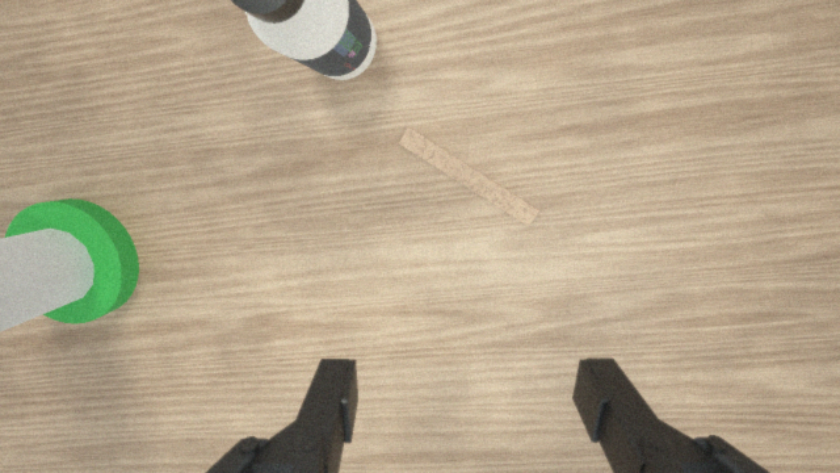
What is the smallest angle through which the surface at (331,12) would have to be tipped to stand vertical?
24°.
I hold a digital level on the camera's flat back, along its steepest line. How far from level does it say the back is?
13°.
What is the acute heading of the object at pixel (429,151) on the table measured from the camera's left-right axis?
32°.
